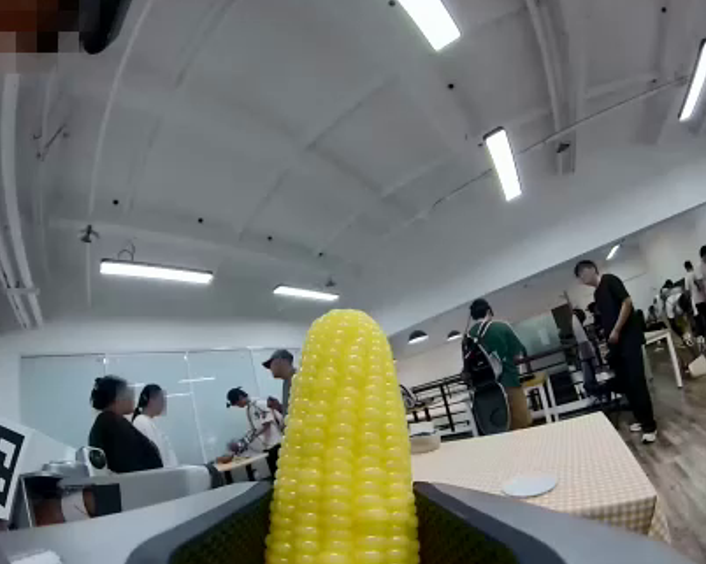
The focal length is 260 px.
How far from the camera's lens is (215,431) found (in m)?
2.872

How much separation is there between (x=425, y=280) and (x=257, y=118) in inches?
136.39

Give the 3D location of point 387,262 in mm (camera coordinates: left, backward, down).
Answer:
(-652, -5158, -377)

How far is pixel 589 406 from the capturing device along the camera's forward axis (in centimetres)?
266.7

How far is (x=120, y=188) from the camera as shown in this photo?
7.569 ft

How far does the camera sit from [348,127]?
278.2cm

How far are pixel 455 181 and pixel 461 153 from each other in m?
0.530

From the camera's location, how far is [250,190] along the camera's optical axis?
3097 millimetres

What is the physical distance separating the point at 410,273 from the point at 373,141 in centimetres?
246.2

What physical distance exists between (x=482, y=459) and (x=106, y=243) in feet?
13.430

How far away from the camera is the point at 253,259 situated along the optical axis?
3829mm

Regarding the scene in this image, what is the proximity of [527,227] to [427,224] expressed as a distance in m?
1.619

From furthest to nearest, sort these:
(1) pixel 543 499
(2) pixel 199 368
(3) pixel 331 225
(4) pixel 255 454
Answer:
1. (3) pixel 331 225
2. (2) pixel 199 368
3. (4) pixel 255 454
4. (1) pixel 543 499

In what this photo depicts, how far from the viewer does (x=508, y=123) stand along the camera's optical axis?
2.847m

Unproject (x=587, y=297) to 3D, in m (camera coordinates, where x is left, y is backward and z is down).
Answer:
(-6.128, -5.781, 0.077)

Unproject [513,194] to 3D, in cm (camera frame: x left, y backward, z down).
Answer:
(-178.9, -281.8, -105.8)

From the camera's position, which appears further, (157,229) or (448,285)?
(448,285)

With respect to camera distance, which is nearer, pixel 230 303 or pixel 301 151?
pixel 301 151

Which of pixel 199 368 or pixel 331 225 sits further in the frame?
pixel 331 225

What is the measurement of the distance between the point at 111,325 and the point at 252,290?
234.4cm

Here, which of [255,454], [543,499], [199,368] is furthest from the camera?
[199,368]

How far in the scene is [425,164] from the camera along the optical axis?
3448 millimetres

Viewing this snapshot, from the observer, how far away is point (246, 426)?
3.197 m
